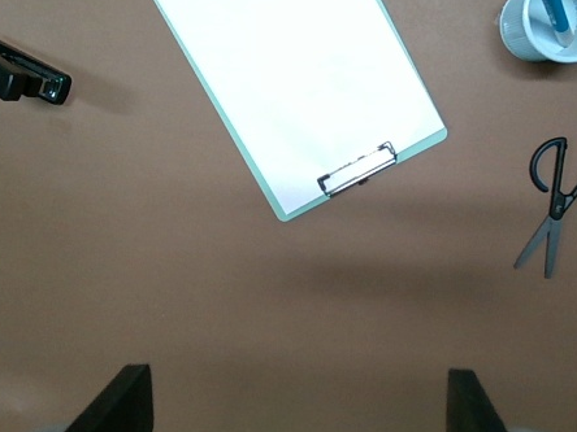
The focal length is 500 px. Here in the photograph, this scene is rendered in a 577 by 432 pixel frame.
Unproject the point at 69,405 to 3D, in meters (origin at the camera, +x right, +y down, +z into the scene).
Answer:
(-0.296, 0.258, 0.722)

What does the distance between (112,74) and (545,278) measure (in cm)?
56.2

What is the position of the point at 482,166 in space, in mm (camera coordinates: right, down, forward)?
(221, -56, 551)

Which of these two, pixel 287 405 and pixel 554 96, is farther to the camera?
pixel 287 405

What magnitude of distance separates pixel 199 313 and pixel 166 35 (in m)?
0.339

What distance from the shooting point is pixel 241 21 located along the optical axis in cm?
56.1

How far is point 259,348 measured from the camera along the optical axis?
65.3 centimetres

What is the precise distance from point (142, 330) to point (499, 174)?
48.6cm

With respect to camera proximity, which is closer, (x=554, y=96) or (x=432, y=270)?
(x=554, y=96)

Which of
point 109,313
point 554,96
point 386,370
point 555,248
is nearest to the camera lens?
point 554,96

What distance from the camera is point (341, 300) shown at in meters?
0.618

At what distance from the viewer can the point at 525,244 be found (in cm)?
56.2

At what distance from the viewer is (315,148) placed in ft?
1.900

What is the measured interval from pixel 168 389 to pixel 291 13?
50.2 centimetres

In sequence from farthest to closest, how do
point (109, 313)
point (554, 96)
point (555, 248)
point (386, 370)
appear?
point (109, 313), point (386, 370), point (555, 248), point (554, 96)

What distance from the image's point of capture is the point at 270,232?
0.614m

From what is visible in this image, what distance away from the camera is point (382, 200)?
0.581 m

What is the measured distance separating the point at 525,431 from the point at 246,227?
0.435 m

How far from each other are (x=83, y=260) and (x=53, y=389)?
0.647 ft

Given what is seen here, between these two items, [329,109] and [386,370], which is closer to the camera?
[329,109]

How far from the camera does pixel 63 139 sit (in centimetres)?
63.3

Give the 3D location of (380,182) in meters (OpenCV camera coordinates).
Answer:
(0.107, -0.039, 0.576)

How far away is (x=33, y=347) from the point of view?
27.95 inches
